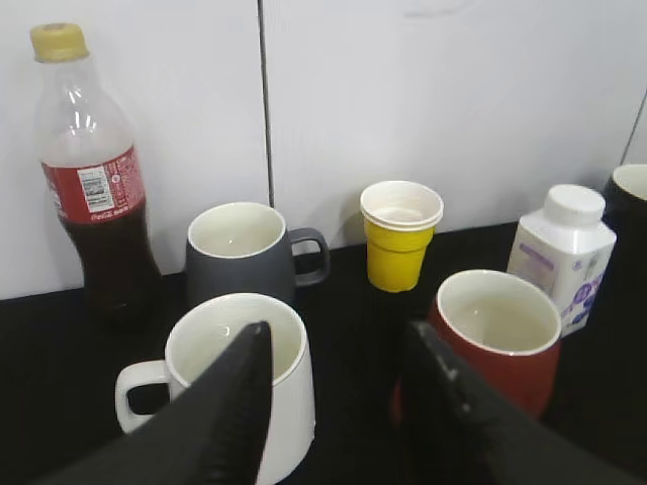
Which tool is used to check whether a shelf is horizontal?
A spirit level
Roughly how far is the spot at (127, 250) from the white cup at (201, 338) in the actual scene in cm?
11.3 cm
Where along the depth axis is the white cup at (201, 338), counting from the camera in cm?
30.1 cm
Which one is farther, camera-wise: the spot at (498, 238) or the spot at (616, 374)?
The spot at (498, 238)
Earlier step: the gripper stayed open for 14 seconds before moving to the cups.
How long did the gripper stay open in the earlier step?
14 seconds
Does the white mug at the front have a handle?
Yes, the white mug has a handle on its left side.
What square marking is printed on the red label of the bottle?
The red label has a white square with a QR code on it.
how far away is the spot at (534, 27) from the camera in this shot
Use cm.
43.5 cm
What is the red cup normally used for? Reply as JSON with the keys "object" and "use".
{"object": "red cup", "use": "holding drinks"}
